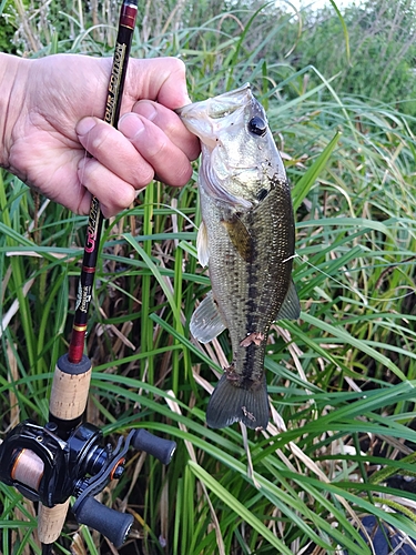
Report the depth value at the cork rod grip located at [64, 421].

54.3 centimeters

